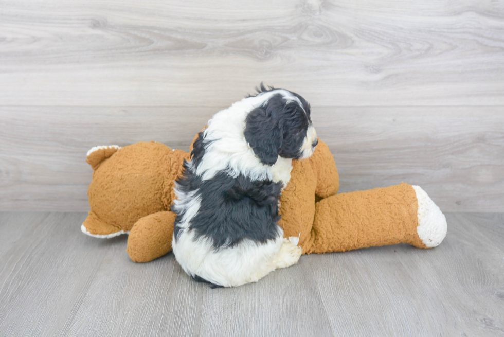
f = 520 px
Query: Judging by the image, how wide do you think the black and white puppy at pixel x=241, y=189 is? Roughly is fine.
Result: 18 centimeters
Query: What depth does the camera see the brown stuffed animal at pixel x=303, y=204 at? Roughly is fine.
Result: 80 centimeters
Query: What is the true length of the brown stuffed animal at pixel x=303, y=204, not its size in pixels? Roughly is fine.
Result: 57 centimeters
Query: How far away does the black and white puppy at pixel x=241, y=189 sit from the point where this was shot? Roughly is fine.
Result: 71 centimeters
